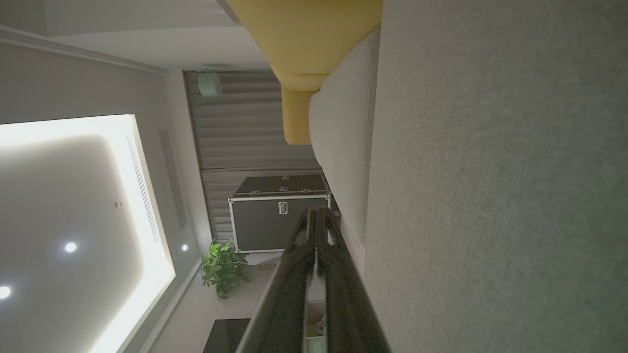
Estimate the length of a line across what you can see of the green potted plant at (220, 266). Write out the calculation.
Real span ≈ 62.4 cm
Endpoints: (207, 254), (239, 283)
Span in the image = √((239 − 207)² + (283 − 254)²) = 43 px
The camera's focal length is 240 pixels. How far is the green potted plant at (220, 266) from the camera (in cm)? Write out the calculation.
Depth = focal length × real span / span in the image = 240 × 62.4 / 43 = 348.3 cm
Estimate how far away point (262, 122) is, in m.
3.531
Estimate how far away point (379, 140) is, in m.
0.340
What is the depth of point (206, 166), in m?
3.736
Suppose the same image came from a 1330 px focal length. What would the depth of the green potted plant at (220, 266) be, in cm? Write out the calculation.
Depth = focal length × real span / span in the image = 1330 × 62.4 / 43 = 1930.0 cm
